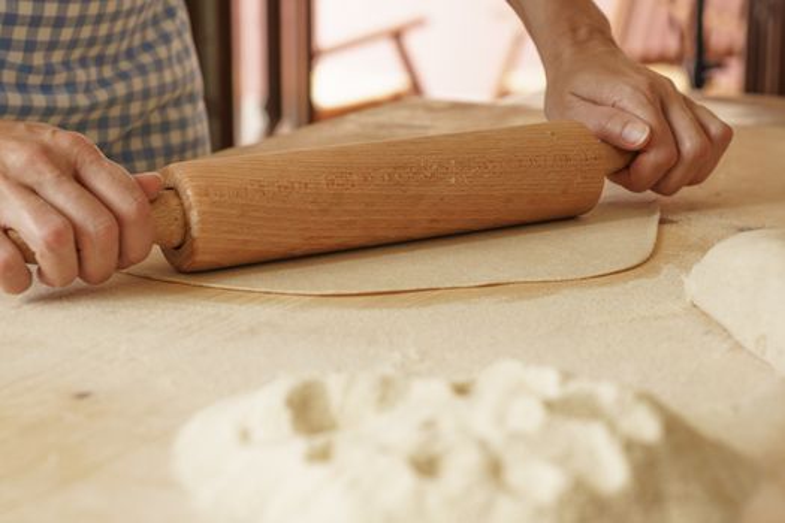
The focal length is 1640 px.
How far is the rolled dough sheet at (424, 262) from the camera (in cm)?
80.2
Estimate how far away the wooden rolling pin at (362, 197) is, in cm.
81.5
